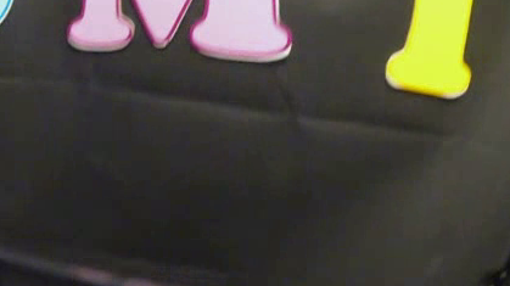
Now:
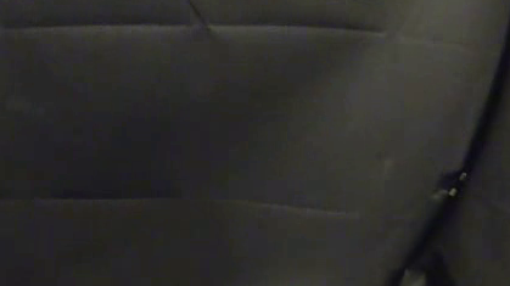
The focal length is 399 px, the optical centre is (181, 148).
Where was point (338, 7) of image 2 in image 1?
[418, 110]
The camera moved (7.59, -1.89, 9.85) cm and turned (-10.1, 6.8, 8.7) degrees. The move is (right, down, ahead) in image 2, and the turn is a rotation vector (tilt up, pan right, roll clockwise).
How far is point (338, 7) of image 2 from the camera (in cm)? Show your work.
Match in image 1: (418, 110)
Lens distortion: too large to triangulate
Depth by eye ≈ 56.2 cm
